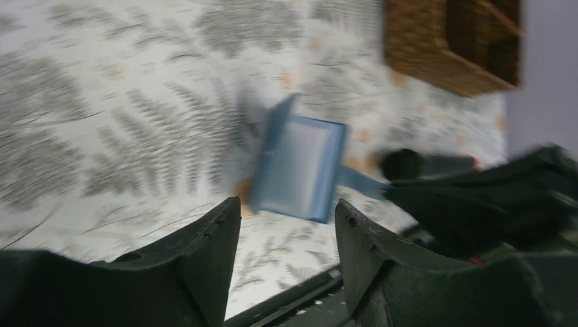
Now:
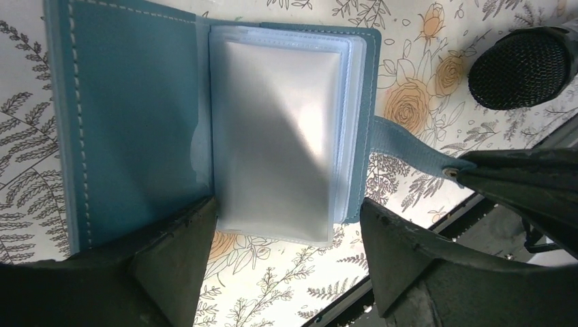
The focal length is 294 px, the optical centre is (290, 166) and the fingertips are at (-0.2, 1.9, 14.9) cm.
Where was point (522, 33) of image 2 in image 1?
[407, 150]
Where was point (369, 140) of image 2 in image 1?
[337, 177]
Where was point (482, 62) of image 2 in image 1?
[386, 157]
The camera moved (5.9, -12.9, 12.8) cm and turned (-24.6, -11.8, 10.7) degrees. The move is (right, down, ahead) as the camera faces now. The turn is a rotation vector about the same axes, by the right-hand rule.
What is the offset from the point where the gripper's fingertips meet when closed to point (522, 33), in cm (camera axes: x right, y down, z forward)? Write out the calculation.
Match in image 1: (407, 150)
Lens distortion: small
With the camera's turn undone = (407, 150) rotated by (24.6, 11.8, -10.7) degrees = (491, -36)
Shift in y = -36 - 33 = -69 px
Pixels from centre = -36 - 166 = -202 px
Depth = (focal length × move down - pixels from centre × move ahead) / shift = (294 × (-12.9) - (-202) × 12.8) / (-69) = (-3792.6 - (-2585.6)) / (-69) = -1207 / (-69) = 17.5 cm
Right of the camera ≈ 14.0 cm
Down from the camera ≈ -8.0 cm
Offset = (right, down, depth) - fingertips = (14.0, -8.0, 17.5) - (-0.2, 1.9, 14.9) = (14.2, -9.9, 2.6) cm
Is that point where the fingertips would close? no
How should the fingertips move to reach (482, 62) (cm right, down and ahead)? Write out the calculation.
Match in image 1: (386, 157)
Lens distortion: small
With the camera's turn undone = (386, 157) rotated by (24.6, 11.8, -10.7) degrees = (461, -18)
Shift in y = -18 - 62 = -80 px
Pixels from centre = -18 - 166 = -184 px
Depth = (focal length × move down - pixels from centre × move ahead) / shift = (294 × (-12.9) - (-184) × 12.8) / (-80) = (-3792.6 - (-2355.2)) / (-80) = -1437.4 / (-80) = 18.0 cm
Right of the camera = (x - centre x) × depth / focal length = (482 - 290) × 18.0 / 294 = 11.8 cm
Down from the camera = (y - centre y) × depth / focal length = (62 - 166) × 18.0 / 294 = -6.4 cm
Offset = (right, down, depth) - fingertips = (11.8, -6.4, 18.0) - (-0.2, 1.9, 14.9) = (12.0, -8.3, 3.1) cm
Is that point where the fingertips would close? no
